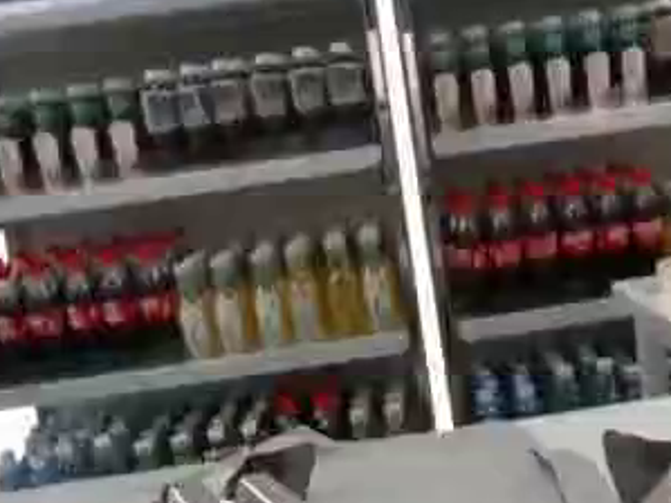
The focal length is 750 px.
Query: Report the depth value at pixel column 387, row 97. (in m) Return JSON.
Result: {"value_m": 1.268}
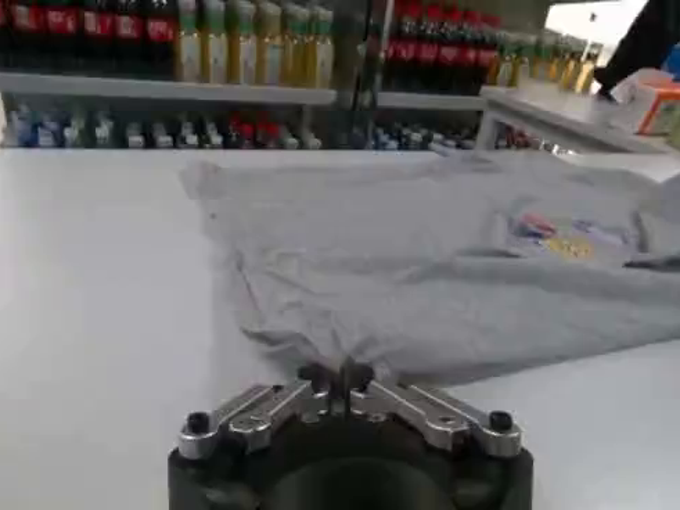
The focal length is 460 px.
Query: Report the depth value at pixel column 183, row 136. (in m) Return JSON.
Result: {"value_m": 1.237}
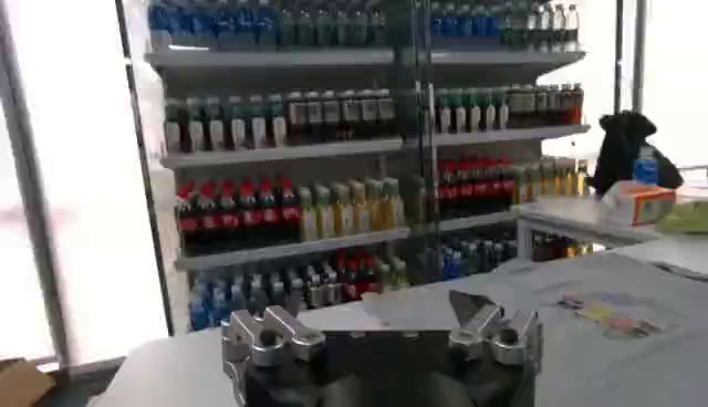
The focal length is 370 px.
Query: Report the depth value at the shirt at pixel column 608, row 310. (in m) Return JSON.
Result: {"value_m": 0.556}
